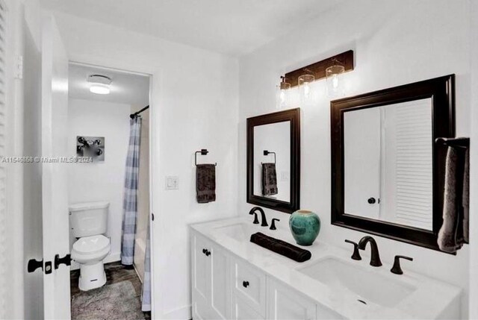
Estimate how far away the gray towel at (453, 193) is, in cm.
74.1
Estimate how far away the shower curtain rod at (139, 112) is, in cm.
327.3
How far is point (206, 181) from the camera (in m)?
2.262
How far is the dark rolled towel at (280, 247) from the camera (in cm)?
154.5
